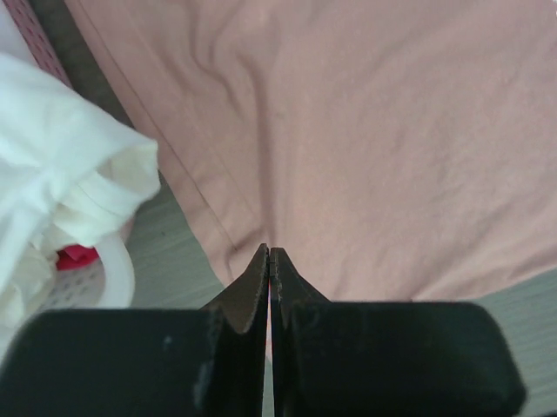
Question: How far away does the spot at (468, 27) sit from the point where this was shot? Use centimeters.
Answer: roughly 22.5 centimetres

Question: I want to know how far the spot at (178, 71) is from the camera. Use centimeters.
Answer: roughly 23.8 centimetres

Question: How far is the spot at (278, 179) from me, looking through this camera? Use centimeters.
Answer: roughly 25.5 centimetres

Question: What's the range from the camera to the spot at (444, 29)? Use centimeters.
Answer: roughly 22.6 centimetres

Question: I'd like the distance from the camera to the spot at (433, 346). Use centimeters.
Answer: roughly 3.2 centimetres

